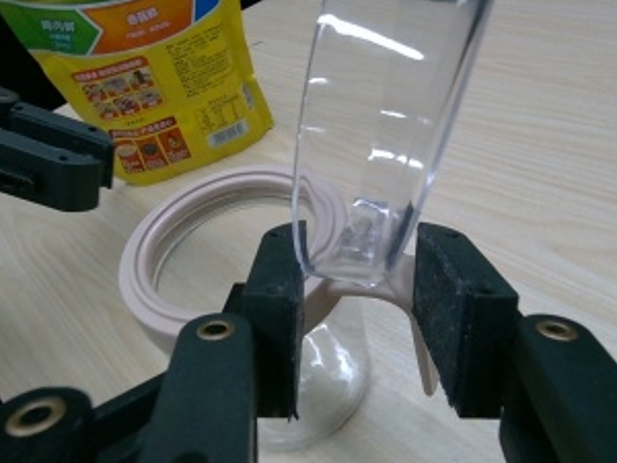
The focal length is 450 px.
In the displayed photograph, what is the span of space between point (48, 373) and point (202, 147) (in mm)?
185

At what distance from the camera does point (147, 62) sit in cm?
29.6

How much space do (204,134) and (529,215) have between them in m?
0.234

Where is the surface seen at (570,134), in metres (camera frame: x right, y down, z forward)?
(0.184, -0.068, 0.306)

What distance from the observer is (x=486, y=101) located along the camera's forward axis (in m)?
0.354

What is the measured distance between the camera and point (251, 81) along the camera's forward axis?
1.143 feet

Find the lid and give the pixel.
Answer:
(389, 108)

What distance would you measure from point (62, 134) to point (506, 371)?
0.177 meters

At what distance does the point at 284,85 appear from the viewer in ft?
1.422

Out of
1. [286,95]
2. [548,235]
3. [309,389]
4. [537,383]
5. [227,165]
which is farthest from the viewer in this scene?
[286,95]

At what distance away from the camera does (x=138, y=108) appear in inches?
12.39

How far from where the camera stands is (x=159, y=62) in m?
0.299

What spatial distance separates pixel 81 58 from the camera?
0.285 m

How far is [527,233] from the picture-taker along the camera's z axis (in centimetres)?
25.1

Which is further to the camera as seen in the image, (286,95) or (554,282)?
(286,95)

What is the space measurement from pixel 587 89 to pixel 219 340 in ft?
1.253

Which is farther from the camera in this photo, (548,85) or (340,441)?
(548,85)

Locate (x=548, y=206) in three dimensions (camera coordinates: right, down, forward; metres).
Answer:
(0.143, -0.015, 0.262)
